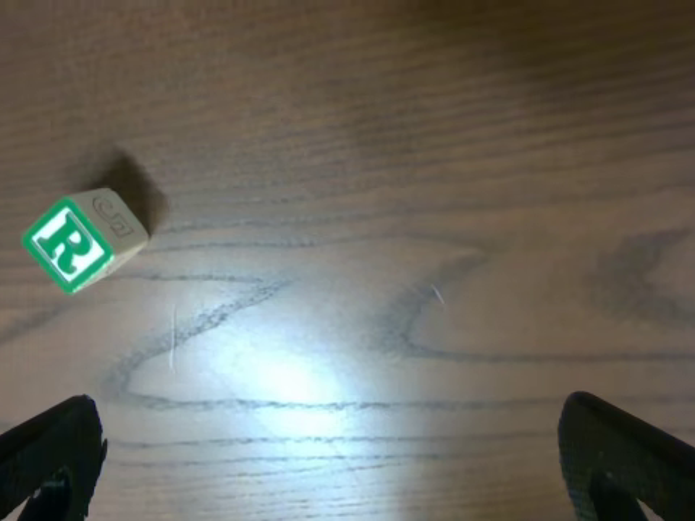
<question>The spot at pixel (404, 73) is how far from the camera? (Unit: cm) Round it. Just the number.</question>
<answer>18</answer>
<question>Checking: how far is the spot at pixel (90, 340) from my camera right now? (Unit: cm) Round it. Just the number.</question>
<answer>22</answer>
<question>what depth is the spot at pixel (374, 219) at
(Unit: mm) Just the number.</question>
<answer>197</answer>
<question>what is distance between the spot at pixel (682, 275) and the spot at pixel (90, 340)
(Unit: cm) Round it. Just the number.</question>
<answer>26</answer>
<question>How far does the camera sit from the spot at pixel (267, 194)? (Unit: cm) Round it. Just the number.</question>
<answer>20</answer>
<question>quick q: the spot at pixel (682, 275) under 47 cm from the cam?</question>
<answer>Yes</answer>
